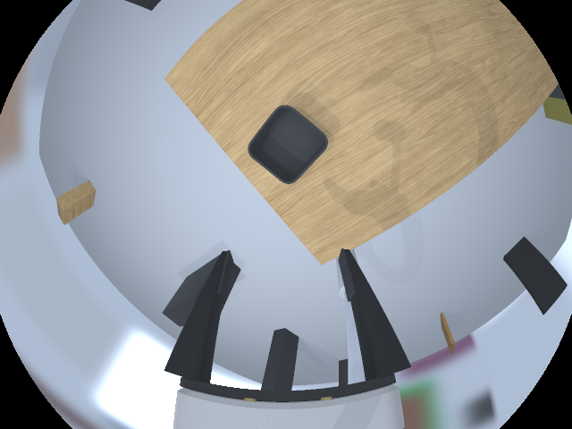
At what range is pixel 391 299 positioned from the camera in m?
1.490

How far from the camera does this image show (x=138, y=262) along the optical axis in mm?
1847

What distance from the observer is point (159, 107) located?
977 mm

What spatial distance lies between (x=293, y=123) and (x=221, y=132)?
0.189 m

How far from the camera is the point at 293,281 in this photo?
151.0cm

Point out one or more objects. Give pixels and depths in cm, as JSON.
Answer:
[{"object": "bin", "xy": [287, 144], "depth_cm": 43.0}]

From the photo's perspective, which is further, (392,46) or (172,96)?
(172,96)

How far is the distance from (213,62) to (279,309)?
1.943 meters

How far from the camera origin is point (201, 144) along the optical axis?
1.079 m

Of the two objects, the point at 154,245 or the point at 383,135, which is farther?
the point at 154,245

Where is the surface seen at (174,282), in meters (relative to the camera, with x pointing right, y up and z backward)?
(-1.314, -0.808, -1.856)

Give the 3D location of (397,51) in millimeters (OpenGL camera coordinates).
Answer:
(268, 393, -274)

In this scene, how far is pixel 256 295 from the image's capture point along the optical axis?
1.672 metres

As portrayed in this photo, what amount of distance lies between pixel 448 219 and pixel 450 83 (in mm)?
1172

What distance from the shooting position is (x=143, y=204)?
4.554ft

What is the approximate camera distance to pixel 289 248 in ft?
4.438

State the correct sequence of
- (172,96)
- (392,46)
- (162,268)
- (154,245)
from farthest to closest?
(162,268), (154,245), (172,96), (392,46)

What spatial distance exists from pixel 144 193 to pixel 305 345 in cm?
257.6
